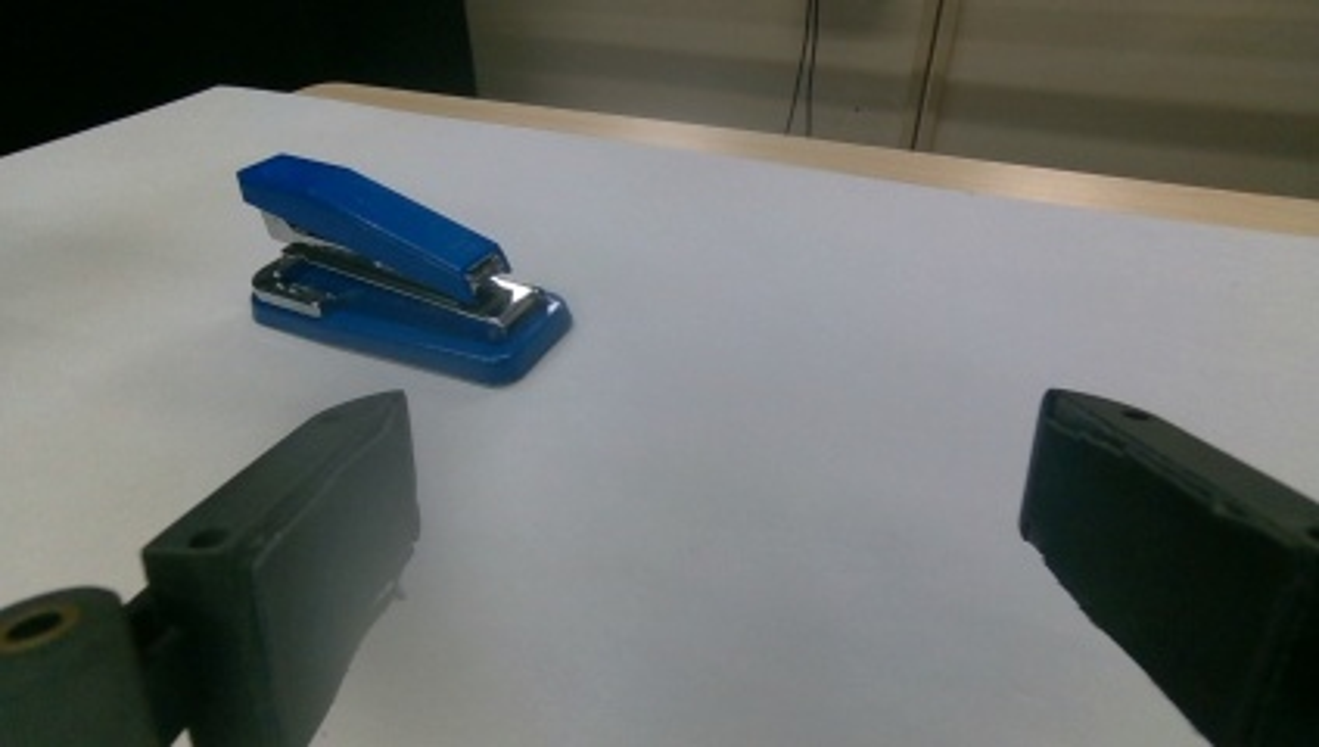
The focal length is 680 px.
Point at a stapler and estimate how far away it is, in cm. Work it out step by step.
Pixel: (387, 284)
Edges: (372, 354), (417, 205)
Size in pixels = sqrt((417 - 372)^2 + (354 - 205)^2) = 156 px
Physical size: about 5.8 cm
Depth = focal length * physical size / size in pixels = 680 * 5.8 / 156 = 25.3 cm
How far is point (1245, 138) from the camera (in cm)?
116.9
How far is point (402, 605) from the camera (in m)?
0.17
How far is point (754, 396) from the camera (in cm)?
22.9
